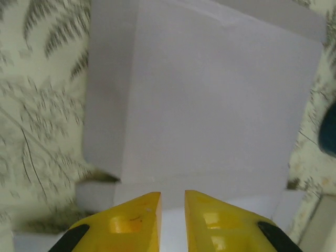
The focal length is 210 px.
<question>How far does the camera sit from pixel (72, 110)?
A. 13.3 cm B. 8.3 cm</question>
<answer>A.</answer>
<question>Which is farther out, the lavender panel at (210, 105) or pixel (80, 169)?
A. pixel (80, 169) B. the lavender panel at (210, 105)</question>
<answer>B.</answer>
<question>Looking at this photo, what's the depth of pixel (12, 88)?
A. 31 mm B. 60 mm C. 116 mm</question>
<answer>C.</answer>
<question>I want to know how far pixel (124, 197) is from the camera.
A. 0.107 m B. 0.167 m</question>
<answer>B.</answer>
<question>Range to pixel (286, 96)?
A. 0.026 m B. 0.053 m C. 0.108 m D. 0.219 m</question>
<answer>D.</answer>
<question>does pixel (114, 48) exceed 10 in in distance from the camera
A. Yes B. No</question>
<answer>B.</answer>
